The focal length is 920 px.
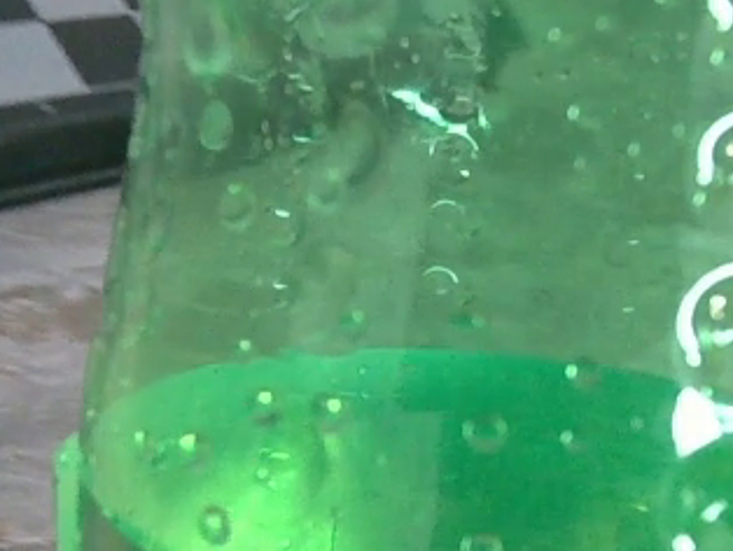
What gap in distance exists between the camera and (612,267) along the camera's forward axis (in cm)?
6.0

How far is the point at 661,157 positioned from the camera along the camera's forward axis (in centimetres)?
6.1

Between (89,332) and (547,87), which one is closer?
(547,87)

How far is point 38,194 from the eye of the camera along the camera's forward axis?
393 millimetres

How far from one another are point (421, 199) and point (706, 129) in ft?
0.064

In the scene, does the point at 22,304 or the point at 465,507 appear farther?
the point at 22,304

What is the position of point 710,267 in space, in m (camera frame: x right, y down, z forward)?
(0.023, -0.001, 0.059)

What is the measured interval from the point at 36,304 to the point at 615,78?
1.110ft

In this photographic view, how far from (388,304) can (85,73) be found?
14.20 inches

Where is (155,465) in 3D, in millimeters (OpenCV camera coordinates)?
(-14, 13, 63)

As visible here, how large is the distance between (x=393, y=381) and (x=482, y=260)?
10 mm

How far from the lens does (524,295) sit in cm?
6.0

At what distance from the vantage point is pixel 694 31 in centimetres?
6.1

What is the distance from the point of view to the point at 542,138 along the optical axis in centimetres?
6.2

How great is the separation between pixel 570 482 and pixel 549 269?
0.014 meters

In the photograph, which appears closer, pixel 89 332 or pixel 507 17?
pixel 507 17

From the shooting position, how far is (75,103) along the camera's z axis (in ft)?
1.253

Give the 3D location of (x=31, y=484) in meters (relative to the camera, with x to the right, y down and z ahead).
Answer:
(-0.115, 0.073, 0.321)

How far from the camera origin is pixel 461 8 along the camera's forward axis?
0.064 meters

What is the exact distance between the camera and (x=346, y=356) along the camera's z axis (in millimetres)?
62
